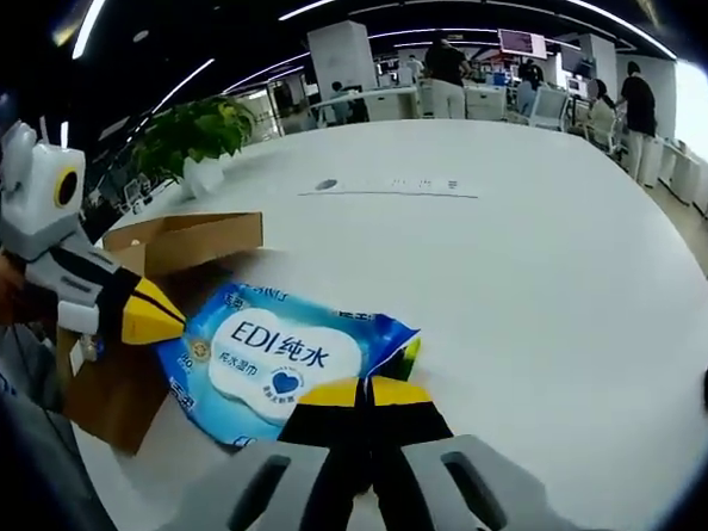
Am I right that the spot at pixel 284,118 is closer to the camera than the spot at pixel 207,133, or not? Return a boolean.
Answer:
False
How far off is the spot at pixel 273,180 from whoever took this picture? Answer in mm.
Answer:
520 mm.
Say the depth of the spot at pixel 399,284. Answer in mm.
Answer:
218 mm.
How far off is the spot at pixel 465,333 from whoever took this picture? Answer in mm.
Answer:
167 mm.
